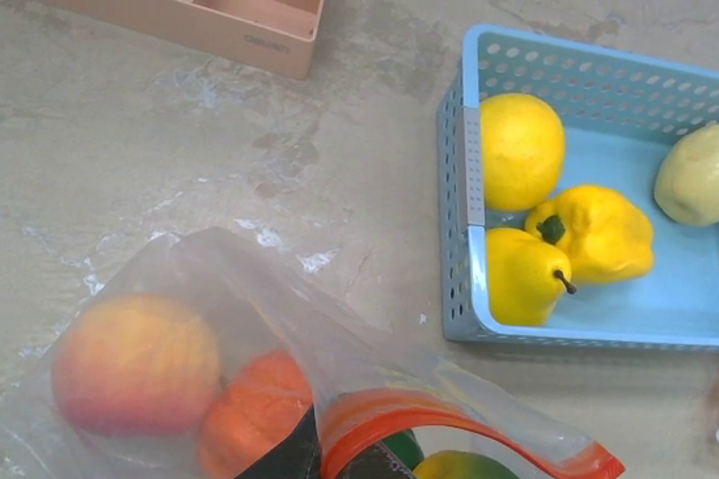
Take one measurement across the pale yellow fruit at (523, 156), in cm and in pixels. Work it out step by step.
True size ≈ 7.7 cm
Opposite edges: (520, 94), (527, 209)
Apparent size = √((527 - 520)² + (209 - 94)²) = 115 px
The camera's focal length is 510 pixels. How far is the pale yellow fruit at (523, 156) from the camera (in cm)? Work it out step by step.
Depth = focal length × true size / apparent size = 510 × 7.7 / 115 = 34.1 cm
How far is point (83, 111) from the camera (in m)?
0.341
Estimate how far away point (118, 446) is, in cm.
30.2
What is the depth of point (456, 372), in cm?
36.3
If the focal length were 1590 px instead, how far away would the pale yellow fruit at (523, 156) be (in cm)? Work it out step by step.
Depth = focal length × true size / apparent size = 1590 × 7.7 / 115 = 106.5 cm
